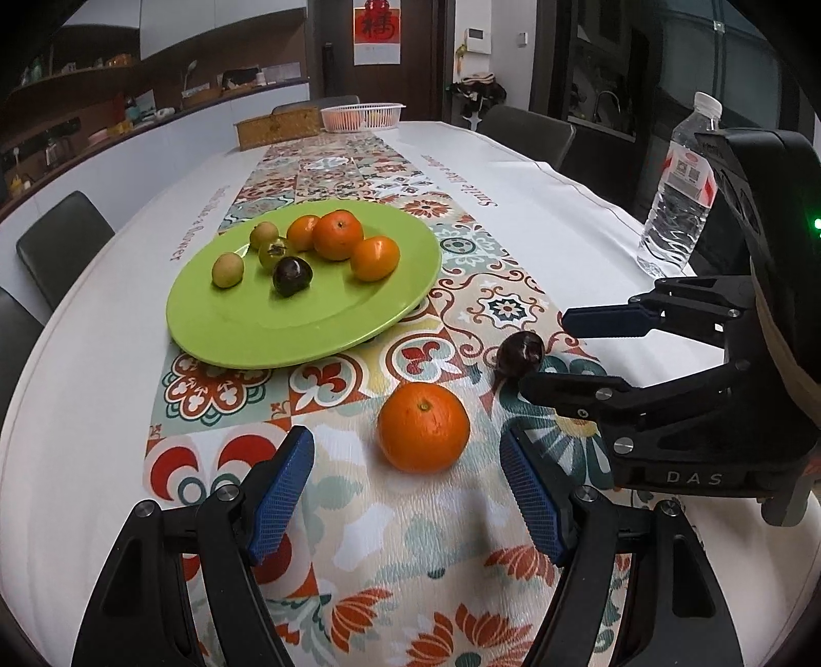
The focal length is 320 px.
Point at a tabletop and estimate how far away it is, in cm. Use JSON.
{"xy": [532, 190], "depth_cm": 40.7}
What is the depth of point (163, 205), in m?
0.443
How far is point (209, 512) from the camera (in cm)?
6.4
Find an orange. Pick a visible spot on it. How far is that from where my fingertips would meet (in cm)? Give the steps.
Where the fingertips would meet: at (406, 430), depth ~ 13.1 cm
Orange: at (424, 427), depth ~ 11.8 cm
Ahead = object depth - fingertip depth = 11.8 - 13.1 = -1.3 cm
Right of the fingertips ~ 0.7 cm
Down from the fingertips ~ -0.5 cm
Distance = sqrt(ahead**2 + right**2 + down**2) = sqrt((-1.3)**2 + 0.7**2 + (-0.5)**2) = 1.6 cm
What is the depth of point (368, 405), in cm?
16.0
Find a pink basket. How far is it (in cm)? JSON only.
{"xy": [362, 116], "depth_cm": 70.5}
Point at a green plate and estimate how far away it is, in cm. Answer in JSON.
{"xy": [247, 329], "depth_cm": 18.7}
